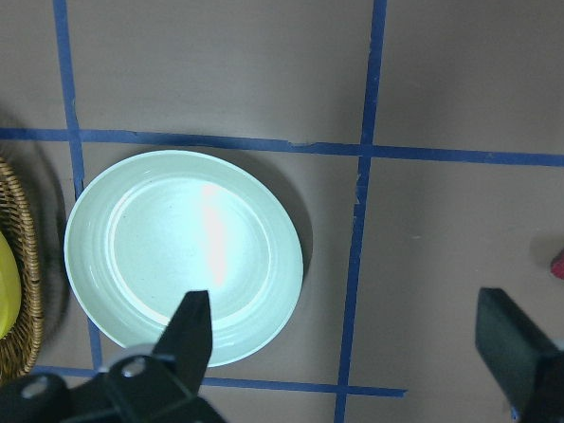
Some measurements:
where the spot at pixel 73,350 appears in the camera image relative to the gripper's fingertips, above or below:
below
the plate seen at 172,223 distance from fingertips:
0.252 m
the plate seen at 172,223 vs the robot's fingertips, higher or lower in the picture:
higher
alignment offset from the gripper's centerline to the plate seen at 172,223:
left: 0.134 m, down: 0.031 m
